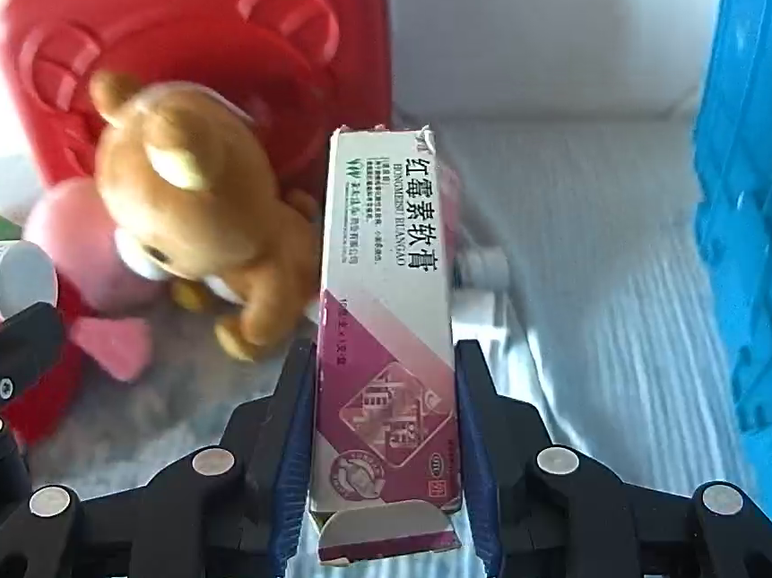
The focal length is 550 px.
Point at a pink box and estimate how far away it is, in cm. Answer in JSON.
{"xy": [384, 446], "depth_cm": 10.4}
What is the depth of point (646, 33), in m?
0.54
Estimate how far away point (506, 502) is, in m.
0.07
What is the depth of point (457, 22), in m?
0.53
